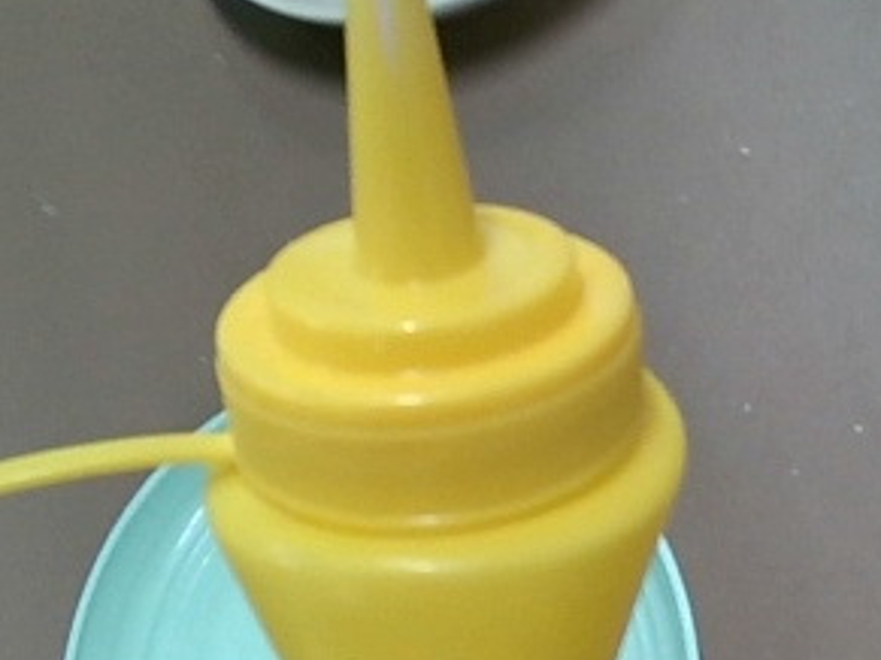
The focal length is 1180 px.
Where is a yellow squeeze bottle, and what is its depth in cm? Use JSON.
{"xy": [443, 498], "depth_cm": 9.9}
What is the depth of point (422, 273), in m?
0.10
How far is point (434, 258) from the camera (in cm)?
10.1
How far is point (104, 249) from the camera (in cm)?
41.9
